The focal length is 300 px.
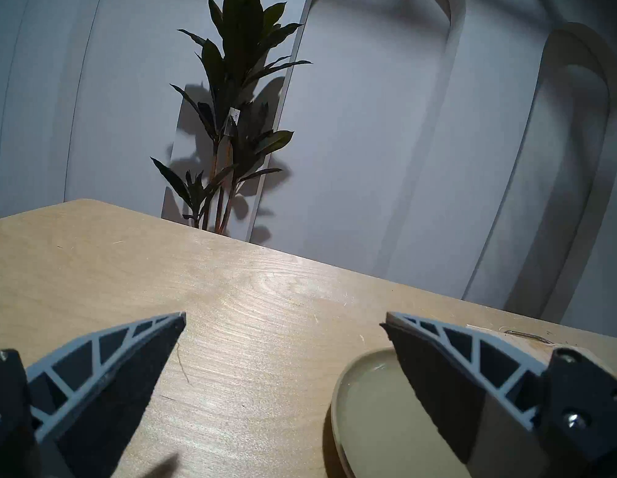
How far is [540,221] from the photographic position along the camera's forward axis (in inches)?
71.29

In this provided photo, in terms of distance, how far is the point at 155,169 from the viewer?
5.612 ft

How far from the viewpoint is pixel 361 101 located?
1.633 metres

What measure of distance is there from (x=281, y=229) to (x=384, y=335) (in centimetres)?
151.7

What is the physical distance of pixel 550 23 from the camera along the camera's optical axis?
1327 mm

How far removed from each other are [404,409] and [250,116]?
141.6 centimetres

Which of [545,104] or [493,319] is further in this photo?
[545,104]

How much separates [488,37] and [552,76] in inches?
24.67

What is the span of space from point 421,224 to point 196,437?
162.5 centimetres

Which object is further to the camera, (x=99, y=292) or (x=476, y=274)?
(x=476, y=274)

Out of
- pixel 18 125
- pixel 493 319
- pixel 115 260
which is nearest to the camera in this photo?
pixel 115 260

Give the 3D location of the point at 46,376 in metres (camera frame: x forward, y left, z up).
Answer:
(0.059, 0.062, -0.033)

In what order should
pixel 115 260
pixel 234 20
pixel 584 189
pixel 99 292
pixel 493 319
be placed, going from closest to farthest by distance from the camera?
pixel 99 292 → pixel 115 260 → pixel 493 319 → pixel 234 20 → pixel 584 189

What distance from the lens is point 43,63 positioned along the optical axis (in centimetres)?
135.3

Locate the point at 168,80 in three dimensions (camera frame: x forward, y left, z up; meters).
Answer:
(1.580, 0.801, 0.917)

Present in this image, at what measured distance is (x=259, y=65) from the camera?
1357 mm

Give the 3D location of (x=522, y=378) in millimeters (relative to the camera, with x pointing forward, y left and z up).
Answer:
(63, -50, -32)

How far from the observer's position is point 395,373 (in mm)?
246

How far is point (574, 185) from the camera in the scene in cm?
175.0

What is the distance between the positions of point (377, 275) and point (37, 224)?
1.655 meters

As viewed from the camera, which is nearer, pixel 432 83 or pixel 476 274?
pixel 432 83

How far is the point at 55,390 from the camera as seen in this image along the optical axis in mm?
58

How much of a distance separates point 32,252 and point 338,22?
1.805m
